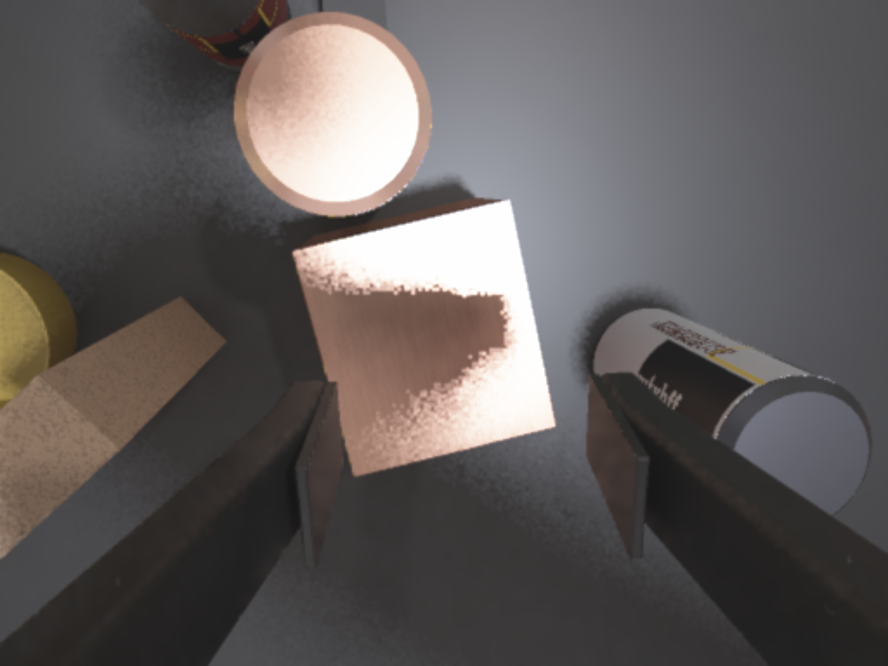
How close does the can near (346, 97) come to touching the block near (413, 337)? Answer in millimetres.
9 millimetres.
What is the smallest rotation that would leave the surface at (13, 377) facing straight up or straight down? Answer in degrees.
0 degrees.
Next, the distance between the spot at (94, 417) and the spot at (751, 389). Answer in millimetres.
194 millimetres.
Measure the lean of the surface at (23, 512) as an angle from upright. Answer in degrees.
90 degrees.
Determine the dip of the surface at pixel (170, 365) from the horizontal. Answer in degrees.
90 degrees.
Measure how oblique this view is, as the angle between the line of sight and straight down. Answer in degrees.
13 degrees.
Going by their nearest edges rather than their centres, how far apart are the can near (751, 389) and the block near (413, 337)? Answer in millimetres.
39 millimetres.
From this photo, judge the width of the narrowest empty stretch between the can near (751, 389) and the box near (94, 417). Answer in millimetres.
175 millimetres.
